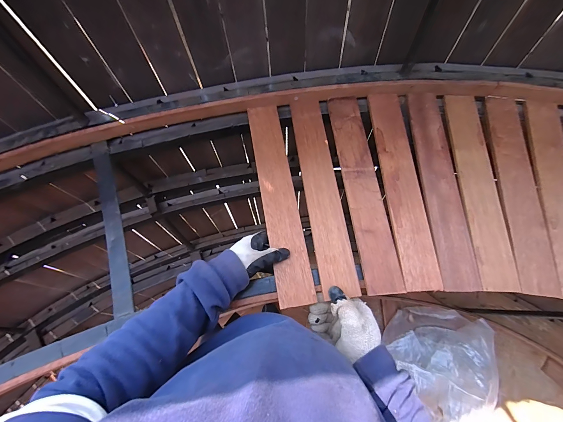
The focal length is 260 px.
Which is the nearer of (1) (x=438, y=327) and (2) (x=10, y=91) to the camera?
(2) (x=10, y=91)

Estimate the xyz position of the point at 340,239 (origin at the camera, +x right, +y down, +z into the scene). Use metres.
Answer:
(0.108, 0.051, 0.482)

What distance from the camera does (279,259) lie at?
45.3cm

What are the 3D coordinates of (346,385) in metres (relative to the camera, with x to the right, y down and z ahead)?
(0.073, 0.193, 0.293)

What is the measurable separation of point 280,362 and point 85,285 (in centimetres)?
101.9

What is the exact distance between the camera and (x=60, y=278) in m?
0.929

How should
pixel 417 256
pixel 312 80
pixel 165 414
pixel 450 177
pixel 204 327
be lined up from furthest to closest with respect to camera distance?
1. pixel 312 80
2. pixel 450 177
3. pixel 417 256
4. pixel 204 327
5. pixel 165 414

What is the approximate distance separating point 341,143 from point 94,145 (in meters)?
0.518

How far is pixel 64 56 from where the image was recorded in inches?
18.45

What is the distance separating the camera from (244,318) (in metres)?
0.441

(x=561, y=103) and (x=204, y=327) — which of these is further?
(x=561, y=103)

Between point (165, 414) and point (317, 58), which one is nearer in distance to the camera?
point (165, 414)

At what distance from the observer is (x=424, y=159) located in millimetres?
534

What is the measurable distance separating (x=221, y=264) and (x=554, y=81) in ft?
2.614

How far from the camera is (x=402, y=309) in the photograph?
48.43 inches

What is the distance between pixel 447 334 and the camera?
3.547 ft

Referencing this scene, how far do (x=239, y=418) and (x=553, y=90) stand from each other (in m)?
0.834

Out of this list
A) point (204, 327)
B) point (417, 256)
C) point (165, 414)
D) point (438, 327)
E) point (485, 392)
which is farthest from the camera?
point (438, 327)

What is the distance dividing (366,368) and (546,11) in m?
0.729

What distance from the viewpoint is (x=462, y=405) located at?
3.120ft

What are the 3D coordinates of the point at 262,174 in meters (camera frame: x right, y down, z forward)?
(-0.038, -0.072, 0.524)

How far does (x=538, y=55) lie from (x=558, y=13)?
75mm

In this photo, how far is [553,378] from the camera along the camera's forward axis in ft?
3.837
